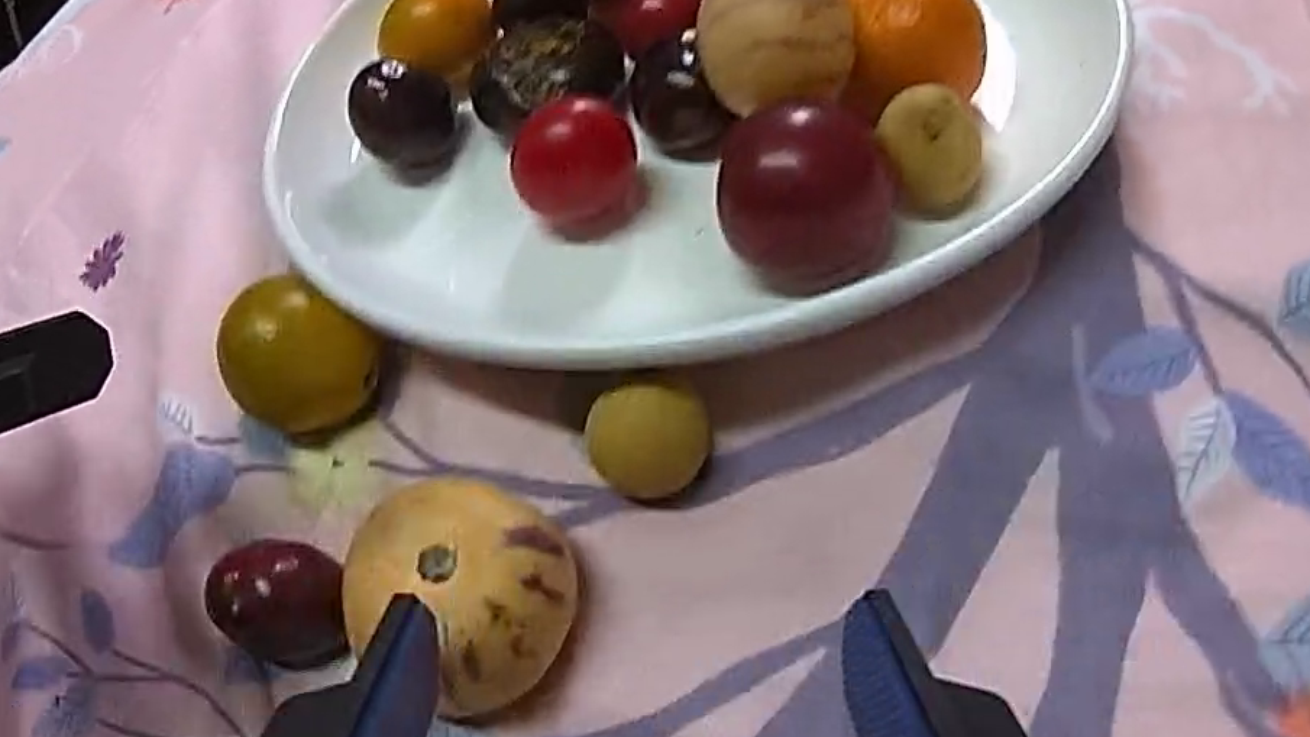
1. From where the camera stands, is the tan round fruit at (492,568) or the white plate at (452,268) closer?
tan round fruit
2. Ignore everything else; how wide is the small yellow fruit at (644,430), in mm?
25
3. What's the distance from my viewpoint to the small yellow fruit at (644,430), in mm?
176
4. Report the point-to-point distance between the white plate at (452,268) and the small yellow fruit at (644,430). I need it in mm.
88
